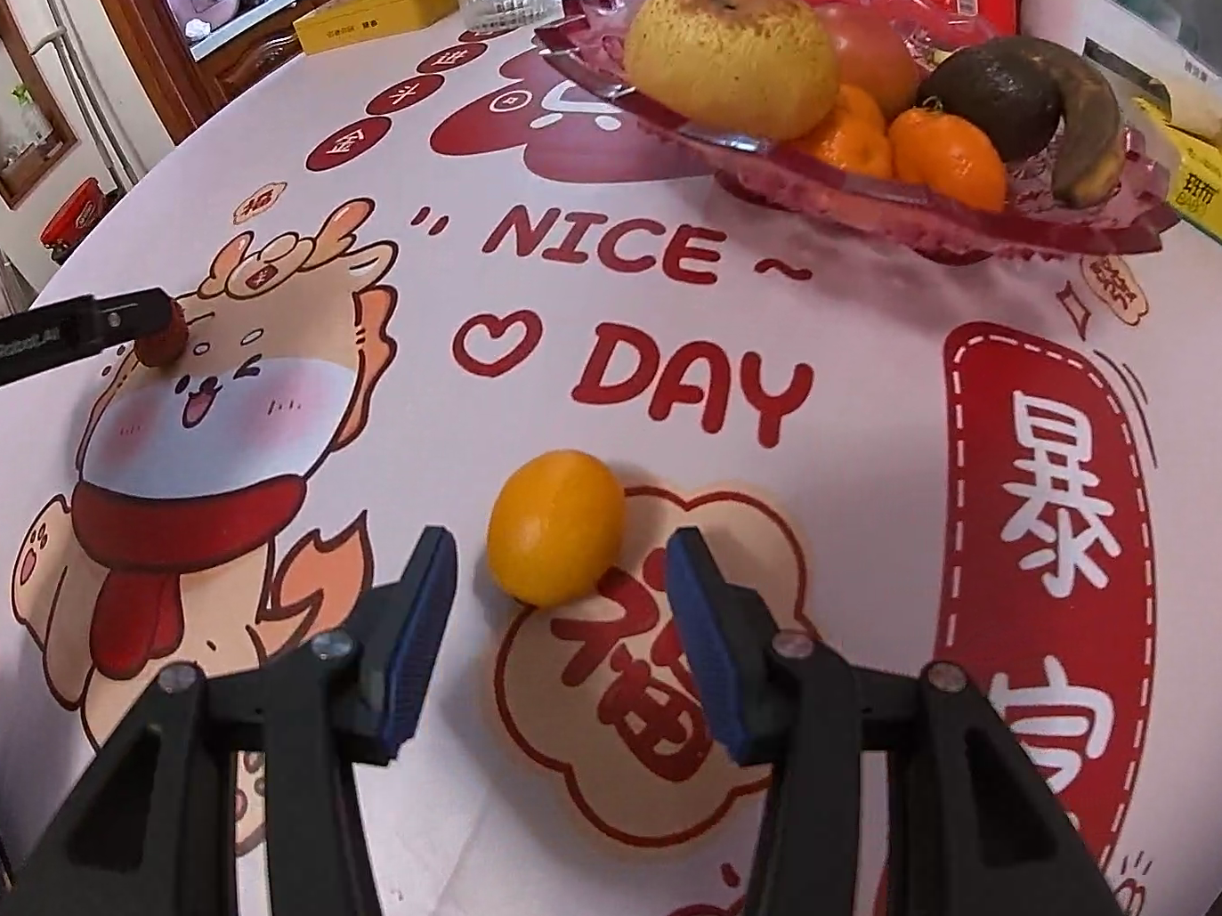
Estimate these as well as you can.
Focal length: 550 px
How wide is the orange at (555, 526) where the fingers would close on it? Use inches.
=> I'd estimate 1.2 in.
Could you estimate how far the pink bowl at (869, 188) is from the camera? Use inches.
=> That's 3.9 in.
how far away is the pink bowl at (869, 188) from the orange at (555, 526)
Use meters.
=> Roughly 0.102 m in a straight line.
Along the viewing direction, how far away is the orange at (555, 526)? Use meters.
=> Maybe 0.114 m.
